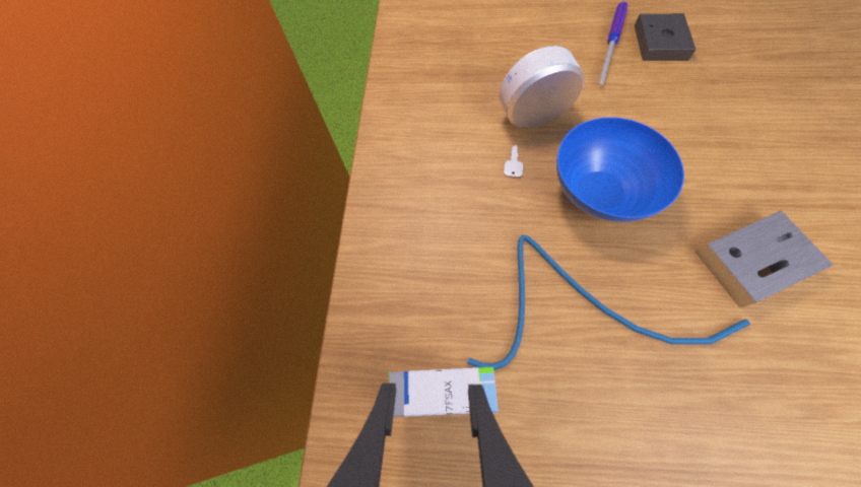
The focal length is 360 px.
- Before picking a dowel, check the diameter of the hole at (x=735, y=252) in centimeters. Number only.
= 1.1
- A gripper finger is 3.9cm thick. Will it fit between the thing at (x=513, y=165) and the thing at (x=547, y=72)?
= No.
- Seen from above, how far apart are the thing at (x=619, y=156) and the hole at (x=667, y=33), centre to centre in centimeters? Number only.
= 24.6
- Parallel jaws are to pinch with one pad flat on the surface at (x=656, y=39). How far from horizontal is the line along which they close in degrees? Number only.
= 89
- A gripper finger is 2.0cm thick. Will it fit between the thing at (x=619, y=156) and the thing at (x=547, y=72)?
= Yes.
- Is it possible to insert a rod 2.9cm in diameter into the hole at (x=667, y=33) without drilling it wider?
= No.
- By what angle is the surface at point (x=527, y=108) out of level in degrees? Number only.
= 90
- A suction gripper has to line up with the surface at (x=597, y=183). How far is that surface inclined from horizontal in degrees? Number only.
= 0
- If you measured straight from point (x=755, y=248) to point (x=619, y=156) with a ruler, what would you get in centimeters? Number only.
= 14.8
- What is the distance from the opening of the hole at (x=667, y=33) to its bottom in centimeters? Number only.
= 0.4
